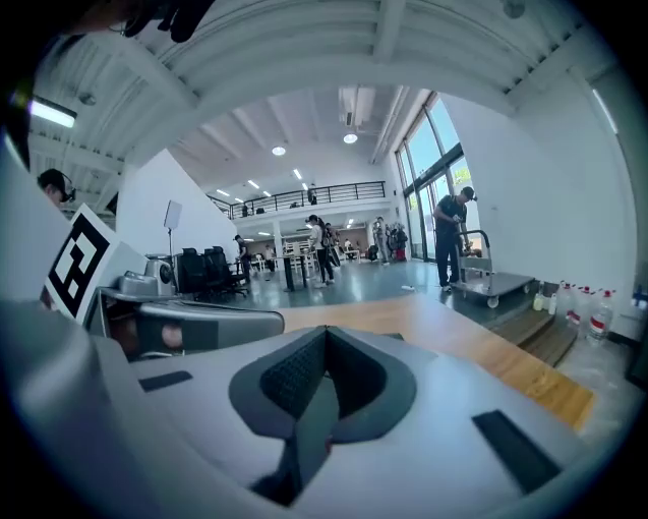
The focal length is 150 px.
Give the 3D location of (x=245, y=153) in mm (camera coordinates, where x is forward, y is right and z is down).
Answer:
(5683, -3587, -4789)

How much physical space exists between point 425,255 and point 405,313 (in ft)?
15.11

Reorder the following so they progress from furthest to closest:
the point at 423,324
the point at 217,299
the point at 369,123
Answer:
1. the point at 369,123
2. the point at 217,299
3. the point at 423,324

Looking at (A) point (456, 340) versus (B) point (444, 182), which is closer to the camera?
(A) point (456, 340)

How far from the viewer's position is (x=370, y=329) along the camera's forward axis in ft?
2.13

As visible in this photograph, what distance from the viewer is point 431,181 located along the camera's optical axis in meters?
3.40

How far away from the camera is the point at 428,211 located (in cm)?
387.1

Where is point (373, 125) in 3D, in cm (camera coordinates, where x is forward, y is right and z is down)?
(437.7, 181.9, -491.5)

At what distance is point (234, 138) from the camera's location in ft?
15.25

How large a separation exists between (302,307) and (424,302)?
29.81 inches

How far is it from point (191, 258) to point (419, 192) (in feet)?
20.26

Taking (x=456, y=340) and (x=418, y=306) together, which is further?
(x=418, y=306)

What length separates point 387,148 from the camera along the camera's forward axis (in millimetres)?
4874

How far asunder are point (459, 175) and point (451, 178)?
26.3 cm

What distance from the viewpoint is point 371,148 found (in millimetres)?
5558

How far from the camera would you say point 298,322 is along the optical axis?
804mm

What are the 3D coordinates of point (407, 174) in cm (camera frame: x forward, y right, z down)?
(461.7, 296.7, -301.3)

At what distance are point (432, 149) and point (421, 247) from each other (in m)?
3.02

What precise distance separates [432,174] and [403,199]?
1.93m

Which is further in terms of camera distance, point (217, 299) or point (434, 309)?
point (217, 299)

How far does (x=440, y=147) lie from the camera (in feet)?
8.41

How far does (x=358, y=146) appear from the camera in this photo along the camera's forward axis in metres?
5.56

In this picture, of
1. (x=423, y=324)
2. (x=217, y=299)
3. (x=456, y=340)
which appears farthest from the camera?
(x=217, y=299)
